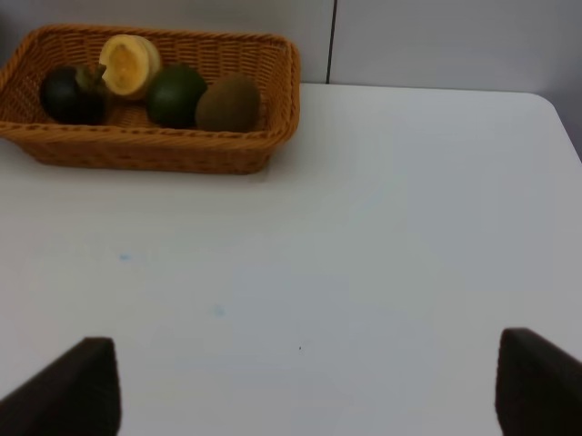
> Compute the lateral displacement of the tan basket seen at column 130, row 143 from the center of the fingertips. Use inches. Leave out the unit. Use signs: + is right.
-5.7
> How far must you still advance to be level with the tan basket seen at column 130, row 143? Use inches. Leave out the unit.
14.7
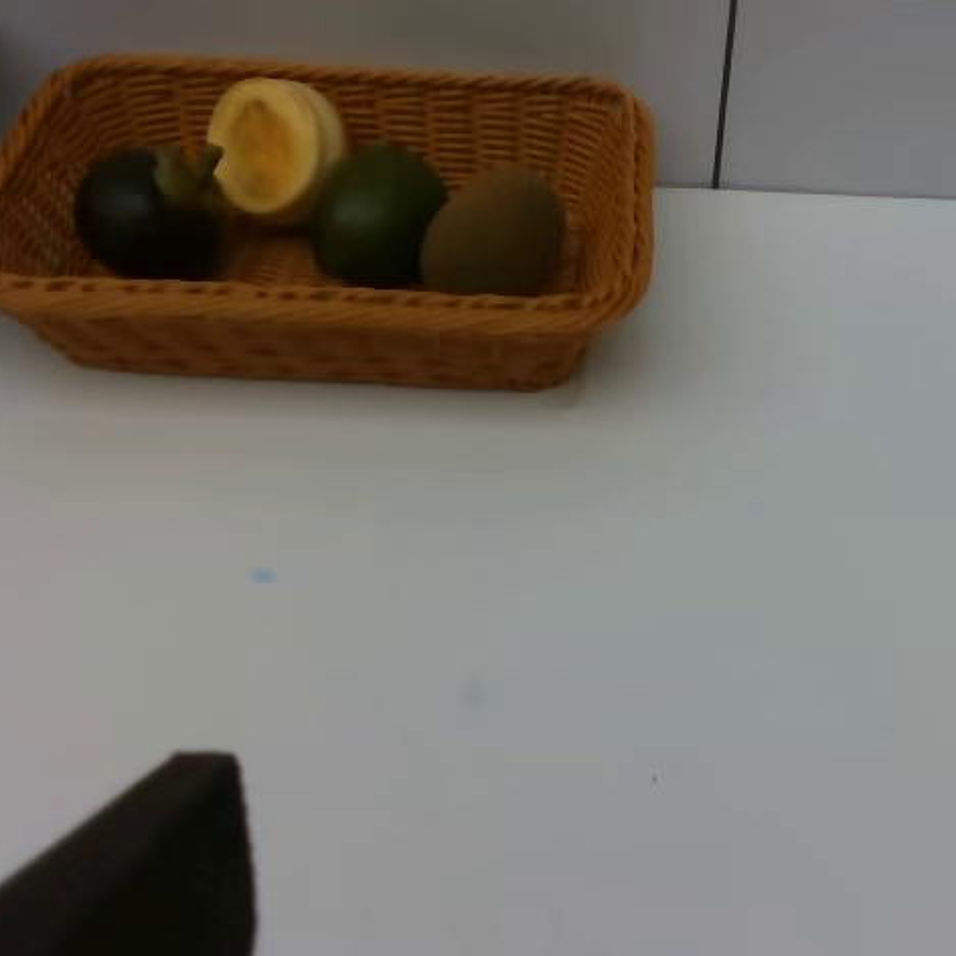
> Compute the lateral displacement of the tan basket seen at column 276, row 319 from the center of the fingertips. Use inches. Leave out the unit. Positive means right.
-5.7
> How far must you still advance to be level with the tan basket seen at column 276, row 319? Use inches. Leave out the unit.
14.7
